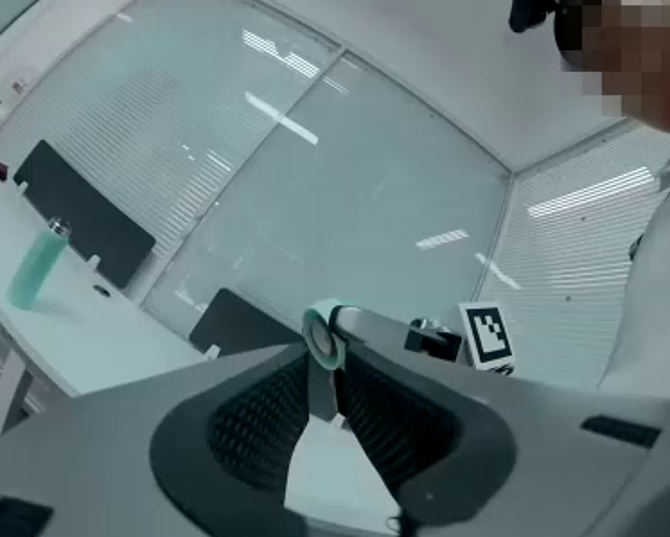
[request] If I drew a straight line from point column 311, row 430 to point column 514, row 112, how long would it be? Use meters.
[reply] About 2.210 m.
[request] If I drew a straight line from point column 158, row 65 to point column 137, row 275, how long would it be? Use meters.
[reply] About 1.042 m.
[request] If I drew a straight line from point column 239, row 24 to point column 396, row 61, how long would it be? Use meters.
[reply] About 0.951 m.
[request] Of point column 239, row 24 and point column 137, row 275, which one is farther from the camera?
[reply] Point column 239, row 24.
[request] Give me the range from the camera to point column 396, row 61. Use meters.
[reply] About 1.298 m.
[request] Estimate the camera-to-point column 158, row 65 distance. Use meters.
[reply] About 0.966 m.
